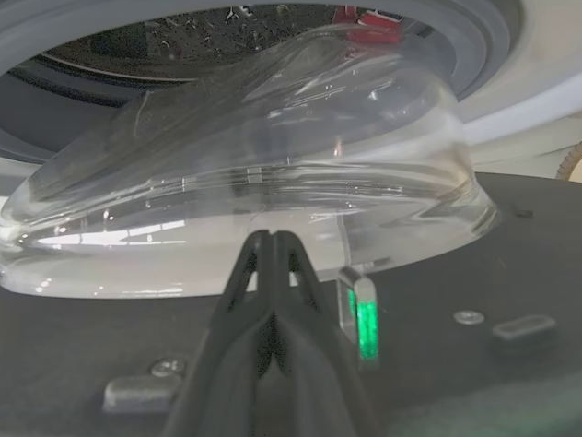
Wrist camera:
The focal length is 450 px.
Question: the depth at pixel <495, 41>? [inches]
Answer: It's roughly 8.2 inches from the lens.

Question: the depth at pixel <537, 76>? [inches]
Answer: It's roughly 10.6 inches from the lens.

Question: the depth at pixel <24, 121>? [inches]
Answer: It's roughly 10.8 inches from the lens.

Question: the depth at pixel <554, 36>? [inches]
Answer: It's roughly 8.4 inches from the lens.

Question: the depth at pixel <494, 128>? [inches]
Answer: It's roughly 13.7 inches from the lens.

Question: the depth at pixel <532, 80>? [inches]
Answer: It's roughly 11.0 inches from the lens.

